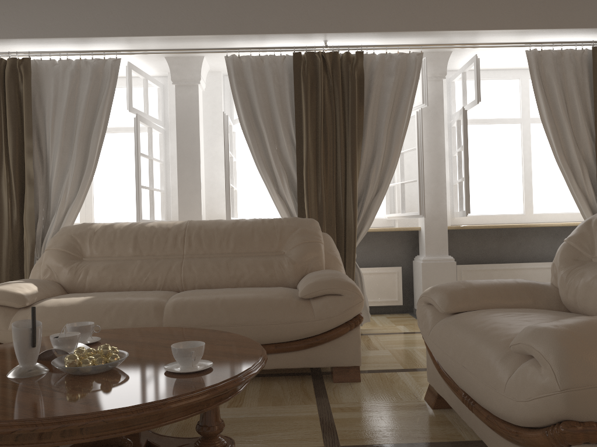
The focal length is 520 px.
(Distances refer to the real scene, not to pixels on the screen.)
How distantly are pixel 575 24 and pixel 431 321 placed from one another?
3063mm

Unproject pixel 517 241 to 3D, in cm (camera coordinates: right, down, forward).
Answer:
(206, 17, 486)

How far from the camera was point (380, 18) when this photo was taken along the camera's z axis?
3.94m

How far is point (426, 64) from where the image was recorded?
431 centimetres

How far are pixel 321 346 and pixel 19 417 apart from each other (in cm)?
171

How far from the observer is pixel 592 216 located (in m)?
2.20

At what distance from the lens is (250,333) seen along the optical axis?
2675mm

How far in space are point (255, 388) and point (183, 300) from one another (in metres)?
0.59

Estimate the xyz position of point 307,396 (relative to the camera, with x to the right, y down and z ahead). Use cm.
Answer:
(4, 84, 251)

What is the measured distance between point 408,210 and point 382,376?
2.32 metres

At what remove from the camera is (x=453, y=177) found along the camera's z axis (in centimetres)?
492

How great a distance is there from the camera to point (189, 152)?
4429mm

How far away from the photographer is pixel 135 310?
8.82 ft

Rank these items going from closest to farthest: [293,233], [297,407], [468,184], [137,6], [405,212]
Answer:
[297,407] < [293,233] < [137,6] < [468,184] < [405,212]

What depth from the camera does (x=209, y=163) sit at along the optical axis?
15.7 ft

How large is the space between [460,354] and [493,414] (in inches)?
10.1

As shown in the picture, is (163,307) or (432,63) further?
(432,63)

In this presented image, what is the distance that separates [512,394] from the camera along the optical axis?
4.54 ft

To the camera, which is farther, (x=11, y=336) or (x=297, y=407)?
(x=11, y=336)

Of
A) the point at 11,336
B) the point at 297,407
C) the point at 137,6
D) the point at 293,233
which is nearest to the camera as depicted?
the point at 297,407

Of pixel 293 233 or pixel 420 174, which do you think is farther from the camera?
pixel 420 174

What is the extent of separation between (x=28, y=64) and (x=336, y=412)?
11.5ft

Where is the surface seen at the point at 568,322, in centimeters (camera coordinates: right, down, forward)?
(71, 26, 135)
